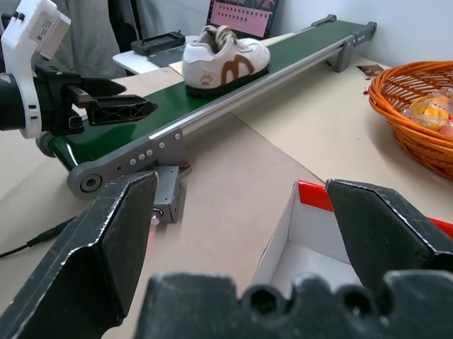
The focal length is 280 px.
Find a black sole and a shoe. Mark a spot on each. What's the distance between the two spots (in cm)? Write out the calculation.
Black sole: at (219, 91), depth ≈ 38.2 cm
Shoe: at (221, 63), depth ≈ 36.0 cm
Offset in the image plane ≈ 3.1 cm
Depth offset = 38.2 − 36.0 = 2.2 cm
Total distance = √(offset in the image plane² + depth offset²) = √(3.1² + 2.2²) = 3.8 cm
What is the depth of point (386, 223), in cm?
7.1
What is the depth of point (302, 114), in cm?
45.6
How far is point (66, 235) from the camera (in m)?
0.062
